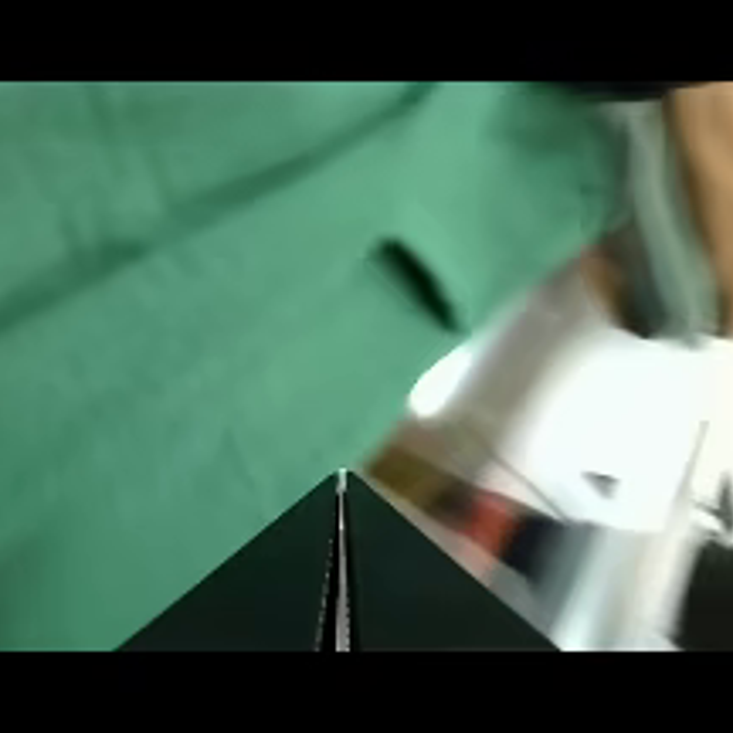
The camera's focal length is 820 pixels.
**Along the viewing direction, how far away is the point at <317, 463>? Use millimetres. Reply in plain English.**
Roughly 333 millimeters.

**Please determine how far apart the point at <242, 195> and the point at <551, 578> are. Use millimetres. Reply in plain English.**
Estimated: 339 millimeters.

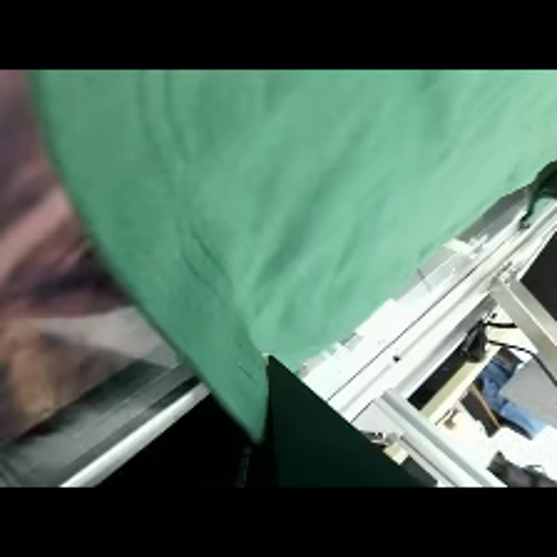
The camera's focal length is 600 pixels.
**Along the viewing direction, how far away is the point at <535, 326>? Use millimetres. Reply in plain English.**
Roughly 487 millimeters.

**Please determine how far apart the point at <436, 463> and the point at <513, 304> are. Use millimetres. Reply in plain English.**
Estimated: 171 millimeters.

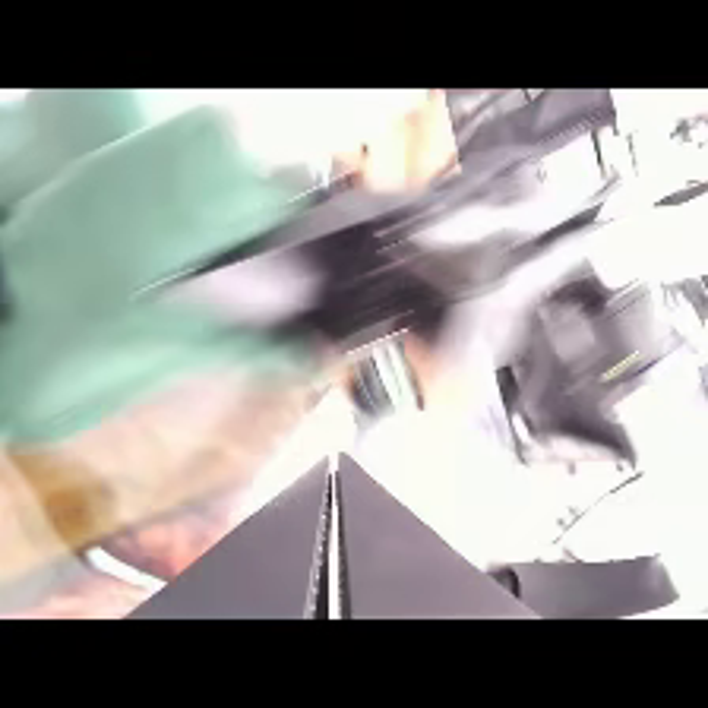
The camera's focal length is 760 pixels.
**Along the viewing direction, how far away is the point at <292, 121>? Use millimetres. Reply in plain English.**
Roughly 712 millimeters.

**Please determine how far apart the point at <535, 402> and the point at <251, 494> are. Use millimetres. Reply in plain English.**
Estimated: 1543 millimeters.

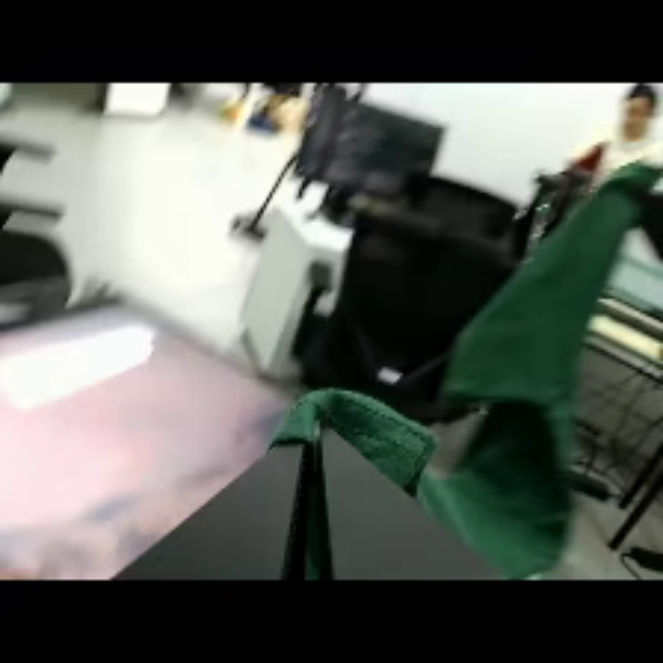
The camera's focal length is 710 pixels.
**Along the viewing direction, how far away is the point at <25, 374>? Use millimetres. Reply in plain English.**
Roughly 1091 millimeters.

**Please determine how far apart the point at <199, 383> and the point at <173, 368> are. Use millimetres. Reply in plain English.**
Estimated: 57 millimeters.

